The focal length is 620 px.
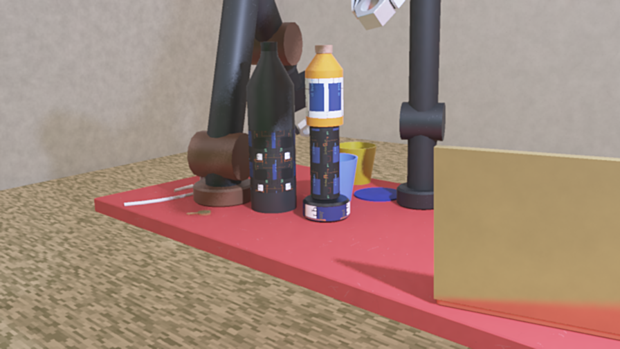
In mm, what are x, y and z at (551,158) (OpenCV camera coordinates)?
(250, -17, 639)

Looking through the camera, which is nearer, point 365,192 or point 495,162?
point 495,162

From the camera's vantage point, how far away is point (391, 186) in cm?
133.2

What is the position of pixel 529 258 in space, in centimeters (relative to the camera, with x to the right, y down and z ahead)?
(24.2, 9.3, 68.2)

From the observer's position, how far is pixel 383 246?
0.96 m

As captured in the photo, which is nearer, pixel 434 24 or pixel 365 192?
pixel 434 24

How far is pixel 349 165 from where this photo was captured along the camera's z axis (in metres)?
1.18

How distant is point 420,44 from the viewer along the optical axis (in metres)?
1.10

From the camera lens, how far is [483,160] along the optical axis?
674mm

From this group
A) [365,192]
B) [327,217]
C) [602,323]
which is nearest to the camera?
[602,323]

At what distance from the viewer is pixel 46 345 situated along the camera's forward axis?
1.93 metres

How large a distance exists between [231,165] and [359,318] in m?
1.08

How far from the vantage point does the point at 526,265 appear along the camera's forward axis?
0.69m

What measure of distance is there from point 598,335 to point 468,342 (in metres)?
0.14

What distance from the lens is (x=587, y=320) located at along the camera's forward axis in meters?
0.67

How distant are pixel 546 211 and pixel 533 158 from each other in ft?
0.19

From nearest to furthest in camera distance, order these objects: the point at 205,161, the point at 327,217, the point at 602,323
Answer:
the point at 602,323, the point at 327,217, the point at 205,161

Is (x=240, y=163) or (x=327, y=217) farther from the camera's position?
(x=240, y=163)

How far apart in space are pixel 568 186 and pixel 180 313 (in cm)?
172.1

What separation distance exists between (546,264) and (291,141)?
57.1cm

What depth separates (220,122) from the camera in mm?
1200

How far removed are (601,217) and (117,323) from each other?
5.840 ft

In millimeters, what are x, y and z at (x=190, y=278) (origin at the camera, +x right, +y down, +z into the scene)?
(-470, 410, 2434)
